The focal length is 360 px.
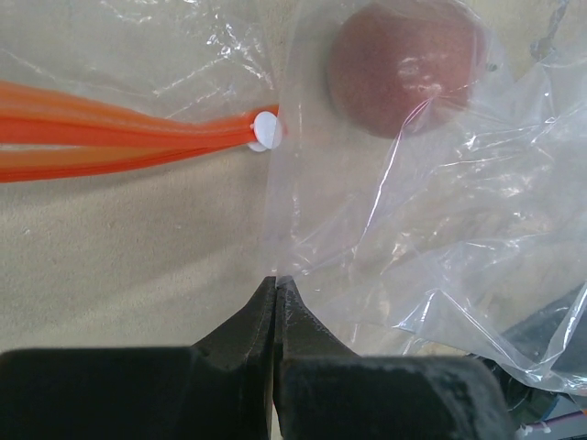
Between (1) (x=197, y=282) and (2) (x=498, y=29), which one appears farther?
(2) (x=498, y=29)

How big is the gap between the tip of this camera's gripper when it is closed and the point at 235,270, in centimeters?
3.6

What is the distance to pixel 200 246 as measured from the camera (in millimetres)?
164

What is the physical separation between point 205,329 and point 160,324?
2.3cm

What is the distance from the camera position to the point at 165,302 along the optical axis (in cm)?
16.3

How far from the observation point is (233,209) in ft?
0.546

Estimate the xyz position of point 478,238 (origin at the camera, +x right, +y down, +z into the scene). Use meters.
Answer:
(0.144, 0.013, 0.284)

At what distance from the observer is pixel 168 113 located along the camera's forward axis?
0.140 meters

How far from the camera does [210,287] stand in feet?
0.565

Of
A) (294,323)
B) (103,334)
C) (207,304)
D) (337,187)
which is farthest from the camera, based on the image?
(337,187)

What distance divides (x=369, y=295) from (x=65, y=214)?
7.16 inches

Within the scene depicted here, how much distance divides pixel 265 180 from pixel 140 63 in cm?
7.0

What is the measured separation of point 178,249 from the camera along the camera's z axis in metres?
0.159

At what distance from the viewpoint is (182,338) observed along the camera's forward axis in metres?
0.173

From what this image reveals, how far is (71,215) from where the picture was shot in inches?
5.28

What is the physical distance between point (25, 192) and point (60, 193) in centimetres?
1.0

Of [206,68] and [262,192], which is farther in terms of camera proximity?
[262,192]

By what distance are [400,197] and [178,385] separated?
0.211 metres

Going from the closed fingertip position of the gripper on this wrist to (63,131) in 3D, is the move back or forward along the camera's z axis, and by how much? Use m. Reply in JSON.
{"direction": "back", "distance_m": 0.077}

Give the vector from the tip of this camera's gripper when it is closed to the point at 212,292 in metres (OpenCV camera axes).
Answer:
(-0.034, 0.009, 0.026)

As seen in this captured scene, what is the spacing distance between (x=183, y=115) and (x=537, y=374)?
446mm

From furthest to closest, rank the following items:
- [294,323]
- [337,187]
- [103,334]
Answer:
[337,187] → [103,334] → [294,323]

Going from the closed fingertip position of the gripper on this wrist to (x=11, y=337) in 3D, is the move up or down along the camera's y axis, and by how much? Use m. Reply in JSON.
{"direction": "down", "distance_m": 0.019}

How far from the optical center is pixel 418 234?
0.820 ft

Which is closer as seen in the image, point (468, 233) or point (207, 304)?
point (207, 304)

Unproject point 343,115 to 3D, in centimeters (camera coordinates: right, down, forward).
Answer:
(2.3, -5.5, 18.1)

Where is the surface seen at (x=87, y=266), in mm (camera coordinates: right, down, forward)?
(-85, 17, 142)
